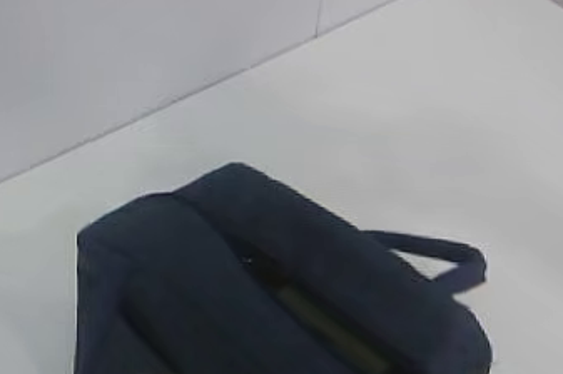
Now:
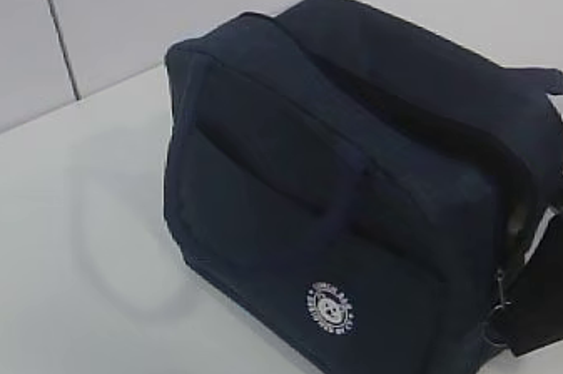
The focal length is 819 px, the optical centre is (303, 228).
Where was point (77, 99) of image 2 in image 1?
out of view
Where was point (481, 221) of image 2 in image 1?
out of view
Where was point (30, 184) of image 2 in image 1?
out of view
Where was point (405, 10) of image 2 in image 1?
[310, 105]
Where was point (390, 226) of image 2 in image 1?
out of view
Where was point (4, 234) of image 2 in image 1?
out of view
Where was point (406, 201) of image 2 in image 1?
out of view
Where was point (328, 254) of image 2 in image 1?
out of view
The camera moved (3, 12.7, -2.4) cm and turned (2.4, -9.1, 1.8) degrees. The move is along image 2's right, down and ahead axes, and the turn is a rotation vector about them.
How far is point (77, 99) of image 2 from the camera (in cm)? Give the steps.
In image 1: out of view, so can't triangulate
Estimated depth ~ 72.9 cm
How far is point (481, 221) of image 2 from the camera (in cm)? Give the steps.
In image 1: out of view, so can't triangulate
Estimated depth ~ 40.1 cm
